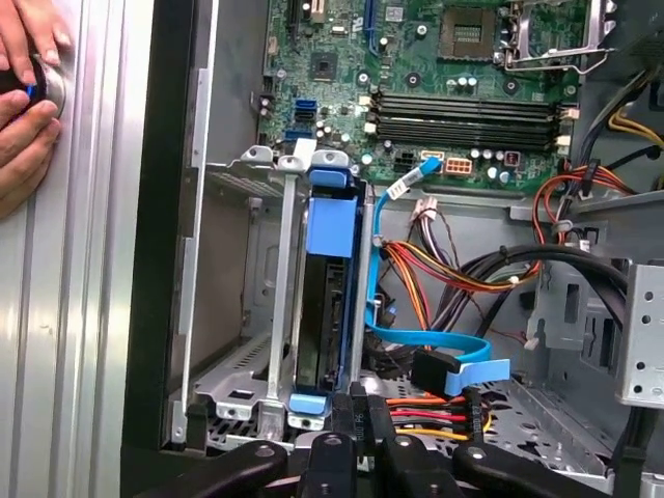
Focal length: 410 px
When the spot at [482, 354] and the blue rail at [330, 222] are compared by camera distance, the farther is the blue rail at [330, 222].
When the spot at [263, 479] and the spot at [180, 326] are compared by camera distance, the farther is the spot at [180, 326].
When the disk at [324, 310] and the spot at [76, 91] are compared by camera distance, the farther is the spot at [76, 91].
When the spot at [355, 243] and the spot at [470, 274] are compared by camera distance, the farther is the spot at [470, 274].
Seen from the camera, the spot at [151, 162] lies at a depth of 18.2 centimeters.
The segment joining the disk at [324, 310] and the blue rail at [330, 222] has a length of 4.2 centimeters.
